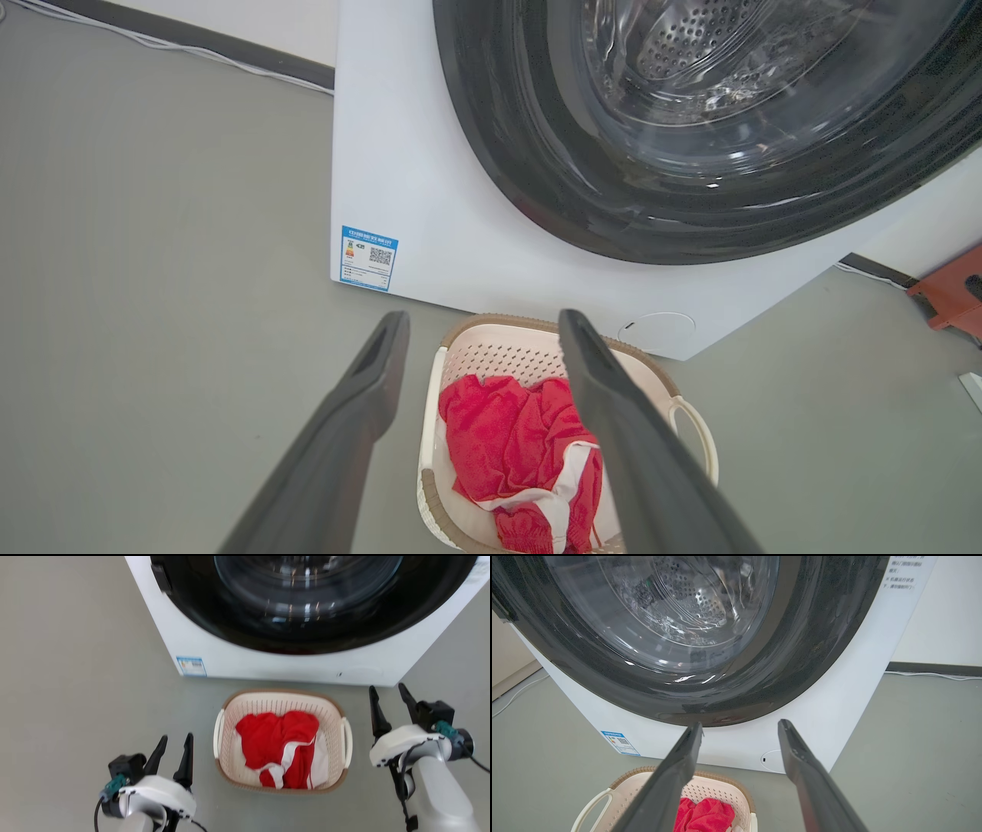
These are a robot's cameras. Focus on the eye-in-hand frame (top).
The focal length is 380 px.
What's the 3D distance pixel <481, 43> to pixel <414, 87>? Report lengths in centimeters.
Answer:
Around 8.3 centimeters, point to point.
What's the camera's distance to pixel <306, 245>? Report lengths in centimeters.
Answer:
It's about 59.2 centimeters away.
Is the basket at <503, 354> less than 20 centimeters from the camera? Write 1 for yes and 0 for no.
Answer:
0
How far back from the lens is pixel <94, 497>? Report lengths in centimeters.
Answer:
The camera is 33.0 centimeters from pixel <94, 497>.
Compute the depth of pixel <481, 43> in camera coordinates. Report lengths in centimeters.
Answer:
That's 32.4 centimeters.
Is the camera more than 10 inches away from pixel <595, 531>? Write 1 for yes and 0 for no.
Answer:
1
